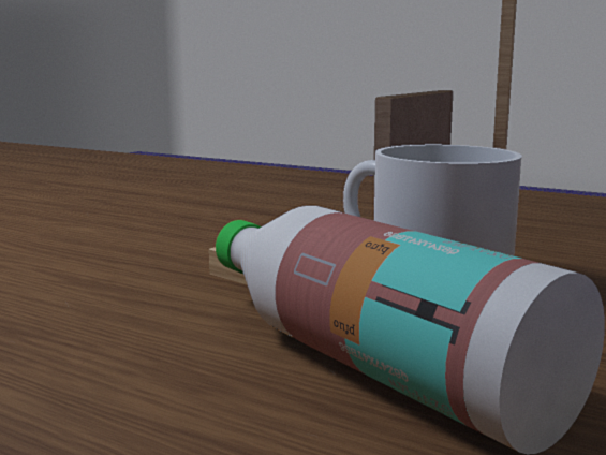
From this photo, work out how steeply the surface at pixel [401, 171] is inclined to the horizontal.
90°.
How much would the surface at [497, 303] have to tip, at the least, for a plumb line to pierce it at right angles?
41°.
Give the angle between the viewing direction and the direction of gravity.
76°.
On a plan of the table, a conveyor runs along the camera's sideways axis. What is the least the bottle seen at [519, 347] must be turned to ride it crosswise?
38°.
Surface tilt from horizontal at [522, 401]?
90°.
